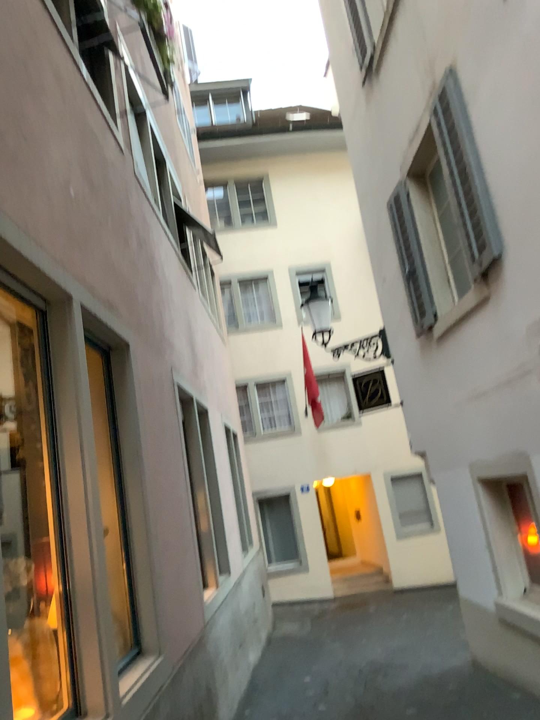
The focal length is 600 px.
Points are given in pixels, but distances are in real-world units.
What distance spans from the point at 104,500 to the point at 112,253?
1678 mm

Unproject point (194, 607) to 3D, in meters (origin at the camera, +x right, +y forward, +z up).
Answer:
(-0.57, 4.62, -1.97)

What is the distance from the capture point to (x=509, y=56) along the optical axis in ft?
12.1

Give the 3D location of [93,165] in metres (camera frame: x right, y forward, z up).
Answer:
(-1.18, 4.03, 1.25)

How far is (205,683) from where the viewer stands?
14.6ft

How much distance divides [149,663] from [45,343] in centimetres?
185

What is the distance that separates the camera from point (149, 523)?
3900mm

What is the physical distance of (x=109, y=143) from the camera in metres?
4.78

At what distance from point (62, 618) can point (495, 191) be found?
371 cm

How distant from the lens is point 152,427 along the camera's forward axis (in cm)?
432

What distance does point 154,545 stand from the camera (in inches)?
154

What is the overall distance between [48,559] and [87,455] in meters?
0.53

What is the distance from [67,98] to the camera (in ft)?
12.2

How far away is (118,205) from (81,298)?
158 cm

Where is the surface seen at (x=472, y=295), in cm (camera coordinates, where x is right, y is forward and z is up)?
(159, 468, 45)

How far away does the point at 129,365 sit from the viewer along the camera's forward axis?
420 centimetres

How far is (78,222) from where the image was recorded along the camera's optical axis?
3.50 metres
